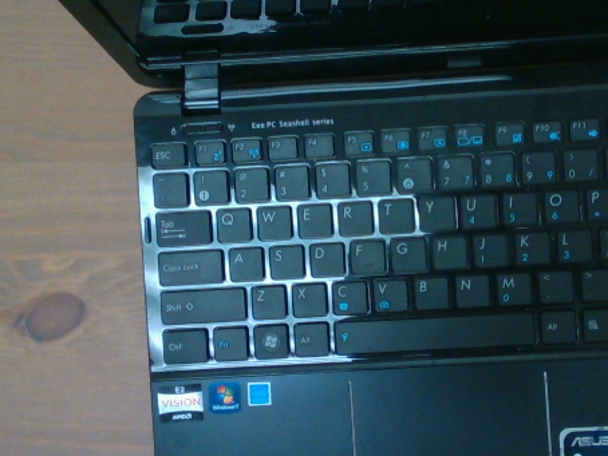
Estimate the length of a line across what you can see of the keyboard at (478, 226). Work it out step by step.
Real size ≈ 11.5 cm
Endpoints: (473, 94), (483, 355)
Size in the image = √((483 - 473)² + (355 - 94)²) = 261 px
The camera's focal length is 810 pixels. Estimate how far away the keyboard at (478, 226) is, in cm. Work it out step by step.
Distance from the camera = focal length · real size / size in the image = 810 · 11.5 / 261 = 35.7 cm
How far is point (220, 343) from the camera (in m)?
0.357
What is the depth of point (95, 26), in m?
0.344
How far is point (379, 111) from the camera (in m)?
0.365
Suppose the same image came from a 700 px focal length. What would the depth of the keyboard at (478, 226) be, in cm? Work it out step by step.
Distance from the camera = focal length · real size / size in the image = 700 · 11.5 / 261 = 30.8 cm
